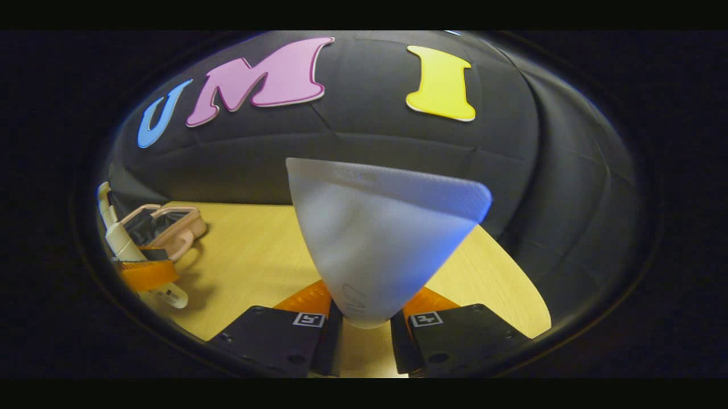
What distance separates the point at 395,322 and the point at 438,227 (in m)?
0.07

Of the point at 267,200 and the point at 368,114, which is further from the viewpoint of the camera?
the point at 267,200

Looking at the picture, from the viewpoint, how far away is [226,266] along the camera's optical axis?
0.18 metres

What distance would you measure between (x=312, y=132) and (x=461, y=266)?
38.0 centimetres

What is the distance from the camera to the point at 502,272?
0.659 ft

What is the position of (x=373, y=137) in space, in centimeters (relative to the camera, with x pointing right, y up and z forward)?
(1.8, 17.8, 30.1)

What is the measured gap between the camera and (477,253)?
0.839 feet

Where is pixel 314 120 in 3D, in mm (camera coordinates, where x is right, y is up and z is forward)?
(-97, 213, 267)

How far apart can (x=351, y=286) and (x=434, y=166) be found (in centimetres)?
35.8

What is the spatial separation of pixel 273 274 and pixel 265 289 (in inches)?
1.15

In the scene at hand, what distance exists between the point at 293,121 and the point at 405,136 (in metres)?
0.23

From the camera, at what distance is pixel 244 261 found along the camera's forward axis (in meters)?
0.20

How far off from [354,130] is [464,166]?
0.27 meters

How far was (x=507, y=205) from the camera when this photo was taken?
1.338ft

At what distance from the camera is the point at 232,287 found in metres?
0.15

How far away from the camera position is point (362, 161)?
336mm

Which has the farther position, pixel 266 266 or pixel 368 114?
pixel 368 114

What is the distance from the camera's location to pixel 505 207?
16.25 inches

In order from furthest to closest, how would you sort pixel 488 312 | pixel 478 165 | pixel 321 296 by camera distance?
1. pixel 478 165
2. pixel 321 296
3. pixel 488 312

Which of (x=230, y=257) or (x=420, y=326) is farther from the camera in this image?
(x=230, y=257)

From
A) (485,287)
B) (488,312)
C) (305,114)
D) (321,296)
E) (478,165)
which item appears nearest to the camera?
(488,312)

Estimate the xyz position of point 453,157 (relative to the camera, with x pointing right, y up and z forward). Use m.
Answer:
(0.200, 0.155, 0.324)

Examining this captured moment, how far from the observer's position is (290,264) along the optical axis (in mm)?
217
